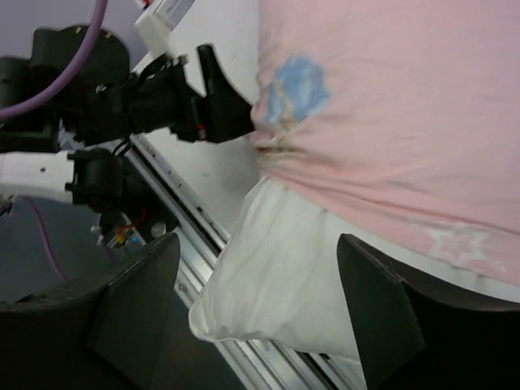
the white fabric at (284, 275) ahead of fingertips along the gripper's axis (mm): 51
the white fabric at (284, 275) offset left or right of the jaws (mm; use signs: + is right): 30
